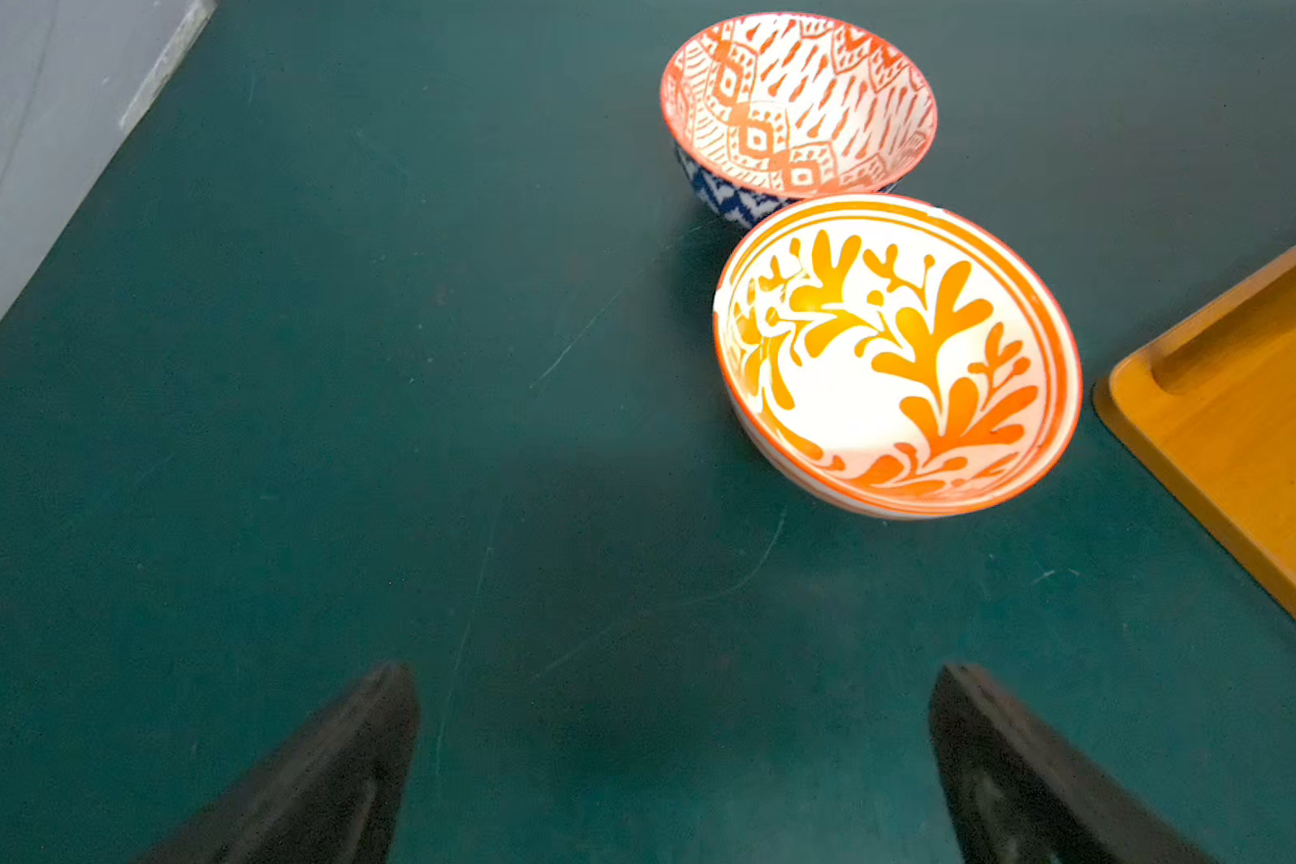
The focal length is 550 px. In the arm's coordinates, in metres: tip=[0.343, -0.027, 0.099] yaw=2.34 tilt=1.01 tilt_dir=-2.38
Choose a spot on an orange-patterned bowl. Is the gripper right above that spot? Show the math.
Orange-patterned bowl: pixel (896, 348)
Where the gripper would land: (670, 715)
Error right in the image ≈ 0.090 m
Error up in the image ≈ 0.119 m
Image right, in the arm's axes = (cos(yaw), sin(yaw)) = (cos(2.34), sin(2.34)) = (-0.696, 0.718)
Image up, in the arm's axes = (-sin(yaw), cos(yaw)) = (-0.718, -0.696)
Move = error right × image right + error up × image up = 0.090 × (-0.696, 0.718) + 0.119 × (-0.718, -0.696) = (-0.148, -0.018) m
New position = tip + move = (0.343, -0.027) + (-0.148, -0.018) = (0.195, -0.045) m
Length of the move = √((-0.148)² + (-0.018)²) = 0.149 m
Lined up (within 0.02 m)? 0.149 ≥ 0.02, so no
